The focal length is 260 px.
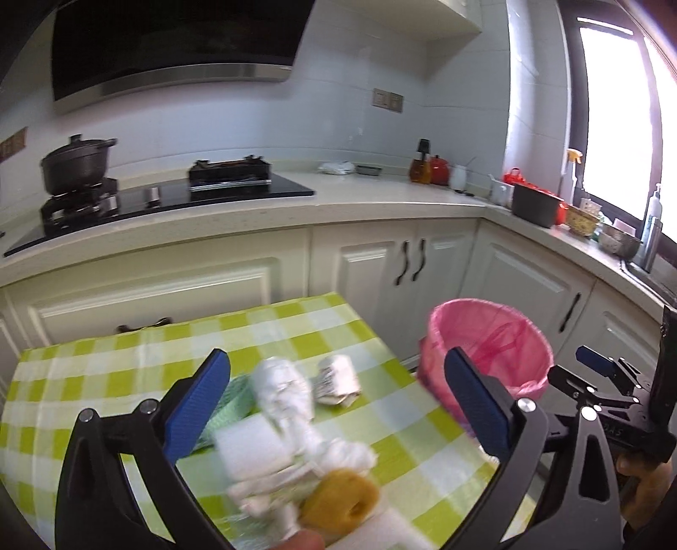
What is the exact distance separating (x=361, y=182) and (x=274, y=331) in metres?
0.563

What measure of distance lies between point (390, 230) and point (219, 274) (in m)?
0.398

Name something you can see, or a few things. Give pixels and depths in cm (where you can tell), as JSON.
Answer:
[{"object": "small wrapped packet", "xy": [337, 379], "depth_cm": 30.7}, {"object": "white foam block", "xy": [250, 451], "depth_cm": 20.9}, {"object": "yellow sponge ring", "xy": [343, 499]}, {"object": "black pot", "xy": [76, 165]}, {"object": "green-checked table", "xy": [85, 372]}, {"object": "green net", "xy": [233, 402]}]

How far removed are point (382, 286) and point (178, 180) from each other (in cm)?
71.9

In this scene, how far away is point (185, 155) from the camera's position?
0.755 m

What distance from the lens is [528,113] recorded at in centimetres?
78.5

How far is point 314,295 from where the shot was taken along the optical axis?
0.595 m

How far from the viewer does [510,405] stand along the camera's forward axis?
68mm

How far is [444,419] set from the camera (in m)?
0.307

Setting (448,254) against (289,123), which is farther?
(289,123)

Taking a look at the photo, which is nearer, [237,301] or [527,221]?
[237,301]

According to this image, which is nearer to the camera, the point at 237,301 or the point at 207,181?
the point at 237,301

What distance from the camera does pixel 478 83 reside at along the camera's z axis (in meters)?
0.774

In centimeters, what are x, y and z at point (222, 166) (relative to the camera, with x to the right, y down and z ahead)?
(-28.1, -27.3, 55.4)

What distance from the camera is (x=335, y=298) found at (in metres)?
0.559

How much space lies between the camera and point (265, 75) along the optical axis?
680 millimetres

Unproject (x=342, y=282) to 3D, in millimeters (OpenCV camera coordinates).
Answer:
(13, 10, 617)

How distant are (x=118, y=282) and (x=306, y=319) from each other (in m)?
0.376
